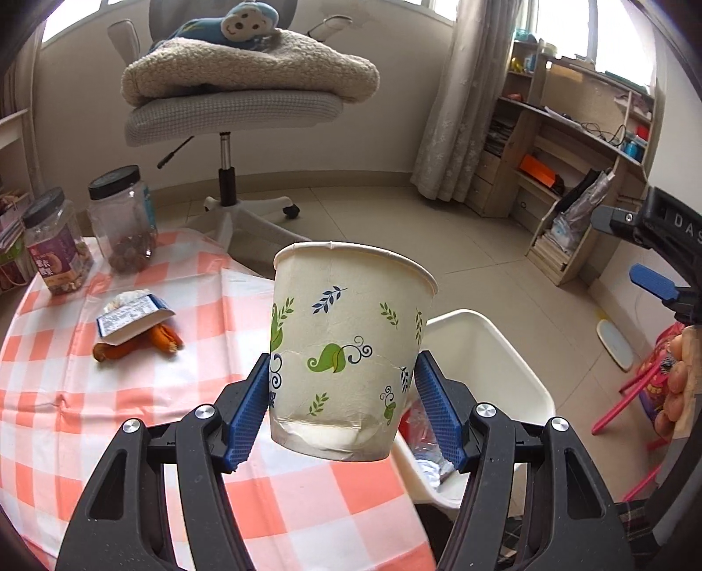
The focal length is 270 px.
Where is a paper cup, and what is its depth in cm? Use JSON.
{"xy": [351, 351], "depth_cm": 9.1}
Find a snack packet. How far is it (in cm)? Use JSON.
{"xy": [131, 314], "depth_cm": 24.8}
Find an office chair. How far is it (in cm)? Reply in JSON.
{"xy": [228, 110], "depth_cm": 35.2}
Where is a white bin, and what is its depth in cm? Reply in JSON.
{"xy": [504, 351], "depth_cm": 33.8}
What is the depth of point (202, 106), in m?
0.33
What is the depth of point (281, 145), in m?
1.11
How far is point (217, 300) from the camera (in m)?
0.33
